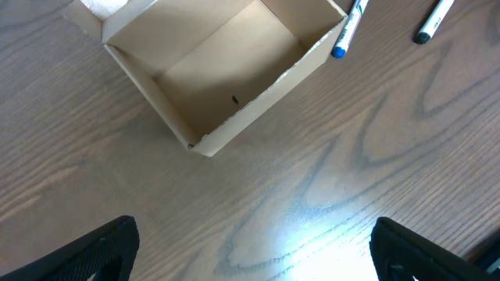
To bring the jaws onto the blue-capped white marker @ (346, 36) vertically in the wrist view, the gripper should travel 0.051 meters up.
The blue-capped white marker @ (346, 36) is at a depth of 0.316 meters.
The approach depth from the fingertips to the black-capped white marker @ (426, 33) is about 0.268 meters.
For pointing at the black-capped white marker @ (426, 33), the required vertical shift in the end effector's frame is up.
